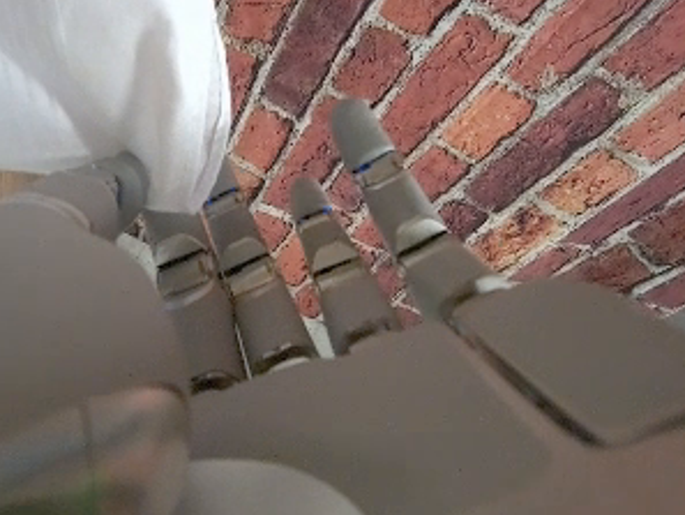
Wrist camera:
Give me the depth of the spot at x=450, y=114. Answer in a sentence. From where the picture was taken, the spot at x=450, y=114 is about 60.2cm away.
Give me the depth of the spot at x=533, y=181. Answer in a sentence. From where the picture was taken, the spot at x=533, y=181 is about 66.6cm away.
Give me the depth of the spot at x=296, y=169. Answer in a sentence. From where the picture was taken, the spot at x=296, y=169 is about 68.3cm away.
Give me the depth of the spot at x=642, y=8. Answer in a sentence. From where the picture was taken, the spot at x=642, y=8 is about 51.3cm away.
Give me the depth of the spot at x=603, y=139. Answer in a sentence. From where the picture was taken, the spot at x=603, y=139 is about 61.9cm away.
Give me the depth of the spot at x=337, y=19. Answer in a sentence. From where the picture was taken, the spot at x=337, y=19 is about 52.8cm away.
